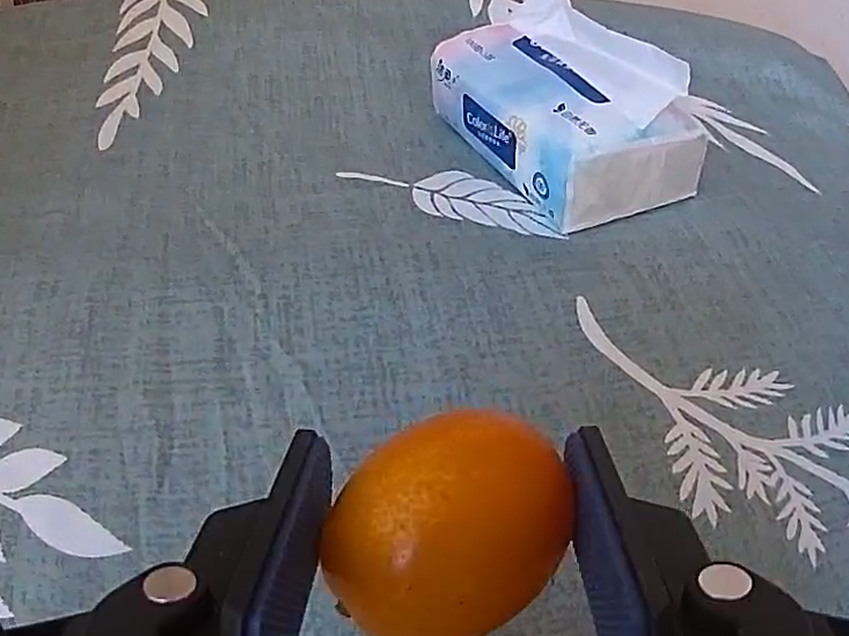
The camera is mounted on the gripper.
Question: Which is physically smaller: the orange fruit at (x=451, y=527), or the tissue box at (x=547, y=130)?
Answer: orange fruit

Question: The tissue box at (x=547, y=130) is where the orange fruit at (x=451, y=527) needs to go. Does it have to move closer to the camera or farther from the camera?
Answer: farther

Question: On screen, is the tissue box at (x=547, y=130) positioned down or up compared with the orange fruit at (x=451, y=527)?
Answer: up

